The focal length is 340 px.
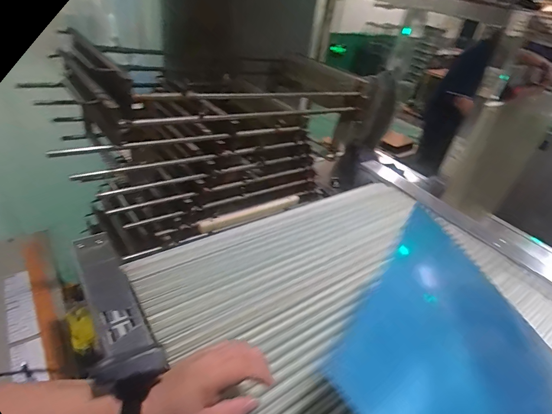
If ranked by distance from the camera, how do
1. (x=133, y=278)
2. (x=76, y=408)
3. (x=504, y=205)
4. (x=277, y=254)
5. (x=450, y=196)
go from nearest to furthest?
(x=76, y=408), (x=133, y=278), (x=277, y=254), (x=450, y=196), (x=504, y=205)

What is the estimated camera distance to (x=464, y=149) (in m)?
0.892

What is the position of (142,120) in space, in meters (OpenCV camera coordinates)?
(-0.267, -0.174, 0.679)

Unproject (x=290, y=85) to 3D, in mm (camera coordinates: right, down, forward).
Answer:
(57, -460, 1289)

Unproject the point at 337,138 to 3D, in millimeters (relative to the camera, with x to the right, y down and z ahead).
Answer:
(206, -229, 1133)

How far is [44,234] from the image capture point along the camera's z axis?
105.4cm

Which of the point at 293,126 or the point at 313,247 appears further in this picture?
the point at 293,126

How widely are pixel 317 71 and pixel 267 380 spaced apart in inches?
44.55

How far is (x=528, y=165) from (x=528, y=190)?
0.159 meters

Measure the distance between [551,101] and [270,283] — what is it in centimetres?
114.7

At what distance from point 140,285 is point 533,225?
93.77 inches

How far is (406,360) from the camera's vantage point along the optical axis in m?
0.496

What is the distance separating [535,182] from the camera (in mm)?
2054

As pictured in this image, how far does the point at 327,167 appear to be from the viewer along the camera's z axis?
5.804ft

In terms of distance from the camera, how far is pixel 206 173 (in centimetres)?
84.4

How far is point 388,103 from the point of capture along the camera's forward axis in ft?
5.411

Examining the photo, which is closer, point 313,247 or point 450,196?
point 313,247

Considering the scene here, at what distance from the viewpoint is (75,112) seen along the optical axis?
107.4 cm

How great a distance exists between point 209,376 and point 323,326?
0.240m

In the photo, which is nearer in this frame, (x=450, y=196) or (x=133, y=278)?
(x=133, y=278)

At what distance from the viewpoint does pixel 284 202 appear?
0.981 metres

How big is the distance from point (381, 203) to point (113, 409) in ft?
2.355

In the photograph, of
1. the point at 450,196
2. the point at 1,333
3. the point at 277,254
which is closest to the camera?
the point at 277,254
